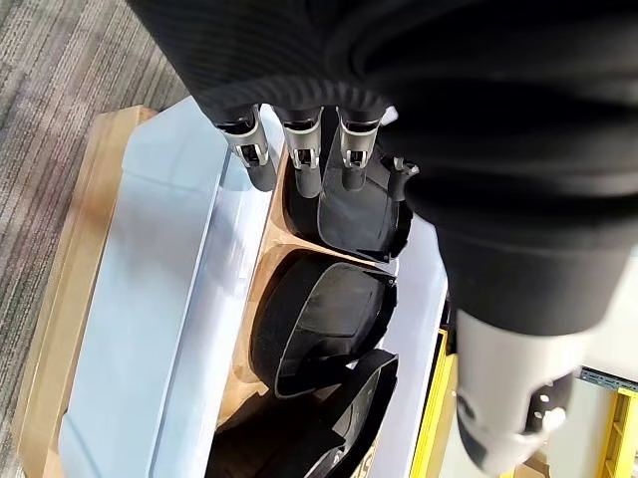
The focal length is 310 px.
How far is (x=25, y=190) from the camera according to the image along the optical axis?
1.665ft

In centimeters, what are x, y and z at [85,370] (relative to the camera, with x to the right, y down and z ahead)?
(-27.2, 12.9, 35.3)

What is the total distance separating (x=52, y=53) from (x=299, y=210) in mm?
541

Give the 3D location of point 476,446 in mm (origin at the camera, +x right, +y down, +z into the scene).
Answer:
(39, 49, 80)

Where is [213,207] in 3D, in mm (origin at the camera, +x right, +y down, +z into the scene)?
(-66, -29, 185)

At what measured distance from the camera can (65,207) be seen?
1.803 feet

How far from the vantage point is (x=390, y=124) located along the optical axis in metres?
0.064

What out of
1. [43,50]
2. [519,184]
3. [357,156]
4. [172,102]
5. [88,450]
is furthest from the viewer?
[172,102]

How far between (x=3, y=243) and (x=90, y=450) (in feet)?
1.341

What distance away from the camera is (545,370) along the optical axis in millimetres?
62

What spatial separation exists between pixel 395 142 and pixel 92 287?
0.485 metres

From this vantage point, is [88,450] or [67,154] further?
[67,154]

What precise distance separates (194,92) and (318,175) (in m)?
0.095

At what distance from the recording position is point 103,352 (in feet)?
1.102

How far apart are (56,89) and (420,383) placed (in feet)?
2.549

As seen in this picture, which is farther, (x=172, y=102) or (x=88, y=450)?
(x=172, y=102)

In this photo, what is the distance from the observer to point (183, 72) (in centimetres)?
7.7

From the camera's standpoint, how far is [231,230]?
0.182 metres

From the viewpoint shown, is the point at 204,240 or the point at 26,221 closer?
the point at 204,240

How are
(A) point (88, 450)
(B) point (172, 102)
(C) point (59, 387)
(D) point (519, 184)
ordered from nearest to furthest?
(D) point (519, 184) < (A) point (88, 450) < (C) point (59, 387) < (B) point (172, 102)

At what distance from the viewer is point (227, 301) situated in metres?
0.181

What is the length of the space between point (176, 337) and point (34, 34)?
0.617 m

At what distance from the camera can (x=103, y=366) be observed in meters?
0.326
